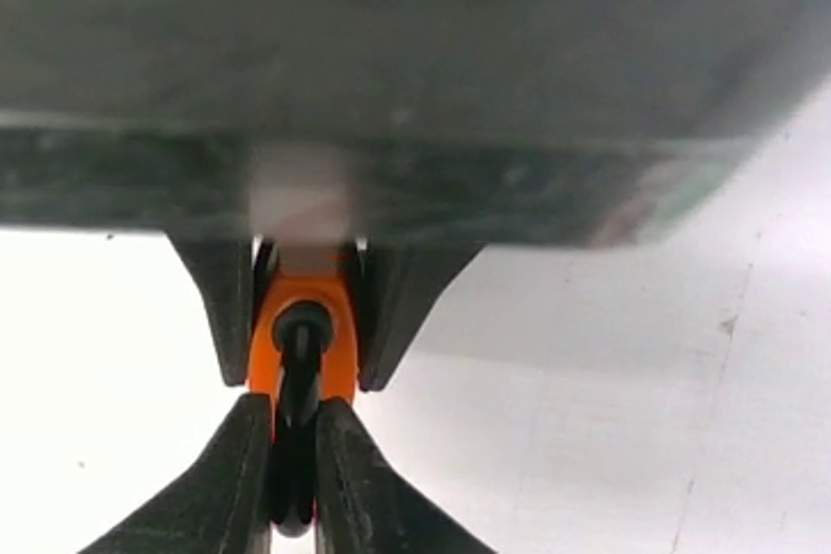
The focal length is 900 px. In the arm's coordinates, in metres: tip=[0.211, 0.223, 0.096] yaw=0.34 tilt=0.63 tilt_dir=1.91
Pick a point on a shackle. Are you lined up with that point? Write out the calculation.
Shackle: pixel (291, 465)
Spot straight below the gripper: (298, 296)
Gap right in the image ≈ 0.001 m
Gap up in the image ≈ -0.004 m
Image right, in the arm's axes = (cos(yaw), sin(yaw)) = (cos(0.34), sin(0.34)) = (0.943, 0.333)
Image up, in the arm's axes = (-sin(yaw), cos(yaw)) = (-0.333, 0.943)
Move = gap right * image right + gap up * image up = 0.001 * (0.943, 0.333) + (-0.004) * (-0.333, 0.943) = (0.002, -0.003) m
Goal = tip + move = (0.211, 0.223) + (0.002, -0.003) = (0.213, 0.220) m
Length of the move = sqrt(0.002^2 + (-0.003)^2) = 0.004 m
Lined up (within 0.02 m)? 0.004 < 0.02, so yes
